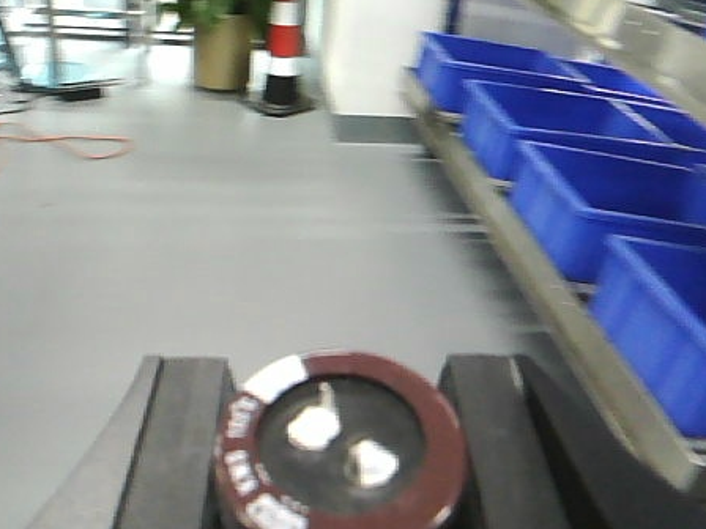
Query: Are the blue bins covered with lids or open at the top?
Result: Open at the top
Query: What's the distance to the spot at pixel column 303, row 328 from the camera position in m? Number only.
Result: 1.87
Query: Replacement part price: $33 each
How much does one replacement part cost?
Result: One replacement part costs $33.
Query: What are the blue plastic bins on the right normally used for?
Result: They are used for storing and sorting items.
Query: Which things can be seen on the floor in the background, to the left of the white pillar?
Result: There is a potted plant, a red and white striped traffic cone and an orange cable.
